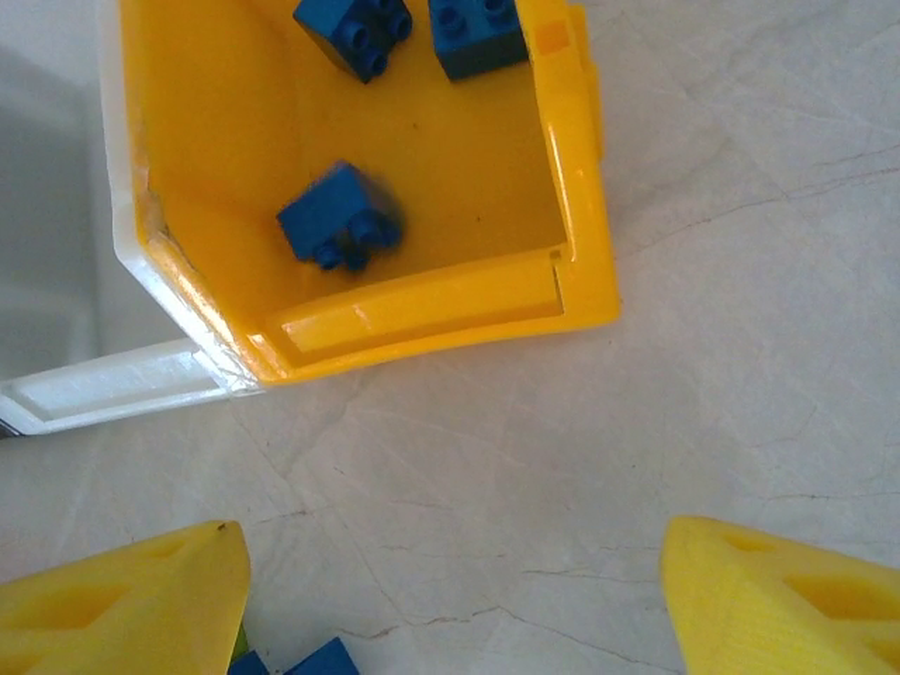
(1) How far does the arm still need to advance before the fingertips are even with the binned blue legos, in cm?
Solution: The fingertips would come level with the binned blue legos after a forward move of 11.1 cm.
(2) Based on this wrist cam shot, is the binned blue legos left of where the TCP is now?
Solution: Yes
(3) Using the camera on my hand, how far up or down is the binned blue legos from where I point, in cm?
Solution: In the gripper's frame, the binned blue legos's up/down displacement from the approach line is 2.9 cm up.
